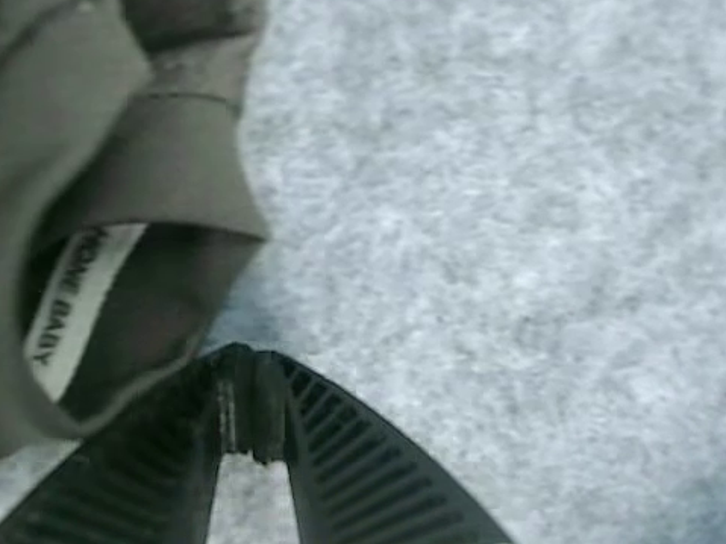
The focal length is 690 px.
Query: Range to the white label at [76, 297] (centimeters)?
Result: 11.3 centimeters.
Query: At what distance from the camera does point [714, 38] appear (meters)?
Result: That's 0.114 meters.
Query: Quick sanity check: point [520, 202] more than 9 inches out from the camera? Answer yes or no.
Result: no
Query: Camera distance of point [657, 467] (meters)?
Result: It's about 0.132 meters away.
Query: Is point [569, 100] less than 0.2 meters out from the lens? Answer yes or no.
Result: yes
